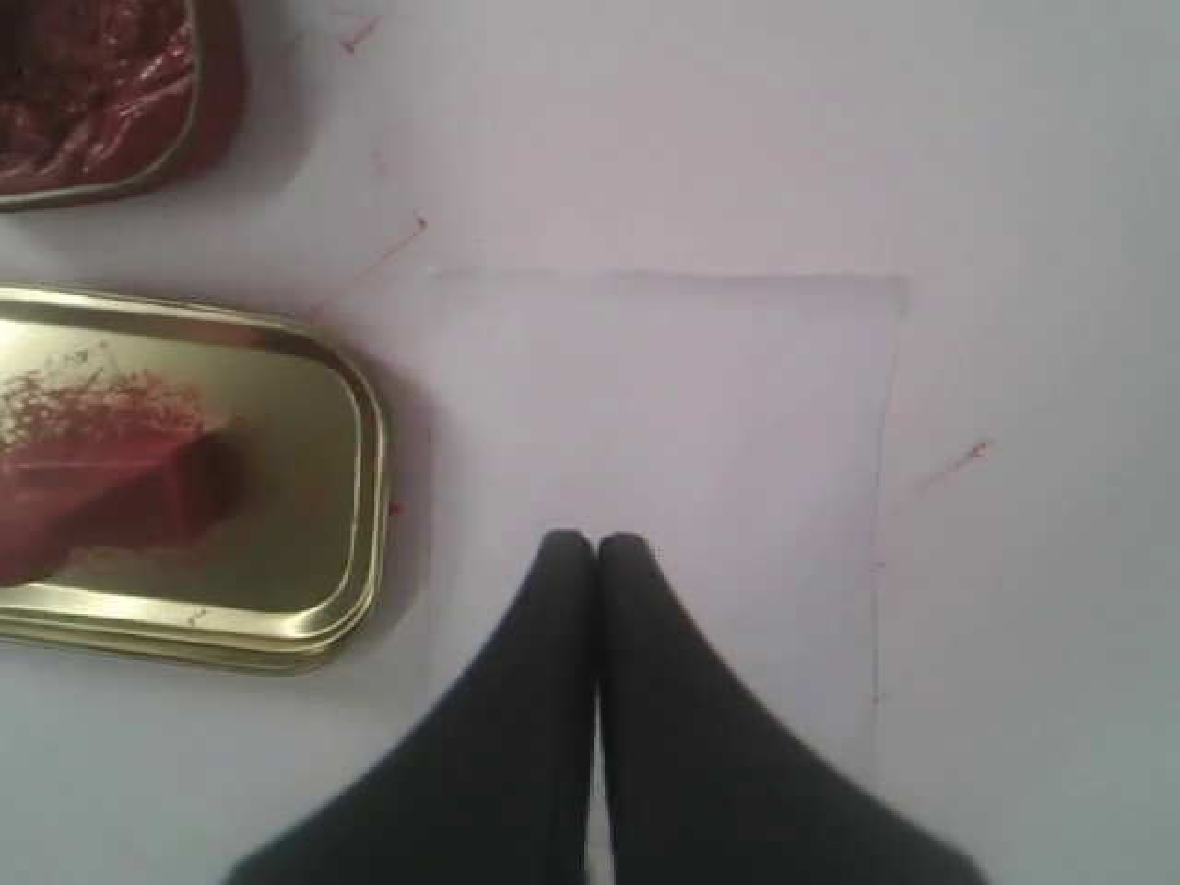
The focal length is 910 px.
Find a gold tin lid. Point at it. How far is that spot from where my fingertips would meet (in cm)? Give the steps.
Where the fingertips would meet: at (583, 637), depth ~ 12.0 cm
Gold tin lid: at (255, 579), depth ~ 21.6 cm
Forward = object depth - fingertip depth = 21.6 - 12.0 = 9.6 cm
Right of the fingertips ~ -7.8 cm
Down from the fingertips ~ 1.2 cm
Straight-line distance = sqrt(forward**2 + right**2 + down**2) = sqrt(9.6**2 + (-7.8)**2 + 1.2**2) = 12.4 cm
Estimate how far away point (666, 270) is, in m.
0.20
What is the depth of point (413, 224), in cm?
20.4
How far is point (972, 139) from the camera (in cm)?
19.4
